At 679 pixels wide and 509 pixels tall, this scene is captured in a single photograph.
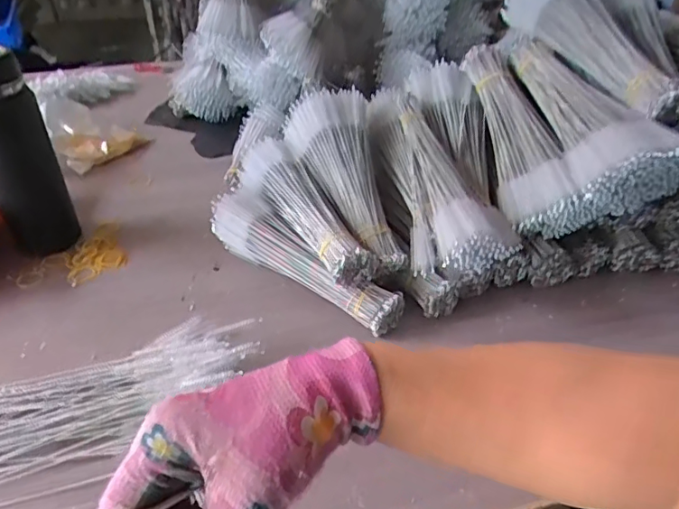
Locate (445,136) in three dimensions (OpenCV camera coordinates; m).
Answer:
(0.131, -0.145, 0.675)

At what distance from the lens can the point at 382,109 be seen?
68.4 centimetres

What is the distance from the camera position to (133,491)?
232 mm

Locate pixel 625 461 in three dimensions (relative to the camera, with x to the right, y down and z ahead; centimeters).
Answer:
(13.9, 10.1, 26.6)

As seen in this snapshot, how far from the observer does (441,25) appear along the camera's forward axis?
913mm

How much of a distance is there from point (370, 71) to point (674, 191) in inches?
20.66

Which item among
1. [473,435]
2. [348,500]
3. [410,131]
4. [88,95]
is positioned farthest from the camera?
[88,95]

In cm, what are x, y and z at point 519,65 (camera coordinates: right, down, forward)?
(21.5, -22.5, 65.3)

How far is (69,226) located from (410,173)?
430mm

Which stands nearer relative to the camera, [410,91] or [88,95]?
[410,91]

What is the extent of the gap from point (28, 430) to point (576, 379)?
0.435 meters

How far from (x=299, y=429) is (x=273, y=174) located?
0.458 metres

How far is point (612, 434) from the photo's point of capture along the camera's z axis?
0.870 feet

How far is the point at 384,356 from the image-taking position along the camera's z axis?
0.259 m

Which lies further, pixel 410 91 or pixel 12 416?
pixel 410 91

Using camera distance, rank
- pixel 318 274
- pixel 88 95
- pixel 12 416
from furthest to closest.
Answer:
1. pixel 88 95
2. pixel 318 274
3. pixel 12 416

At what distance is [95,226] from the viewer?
733mm

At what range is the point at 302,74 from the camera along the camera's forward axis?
85.8cm

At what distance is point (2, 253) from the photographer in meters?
0.656

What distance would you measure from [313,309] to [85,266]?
28.3cm

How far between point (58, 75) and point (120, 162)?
0.297 meters

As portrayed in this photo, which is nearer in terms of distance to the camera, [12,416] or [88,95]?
[12,416]

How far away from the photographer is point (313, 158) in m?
0.657
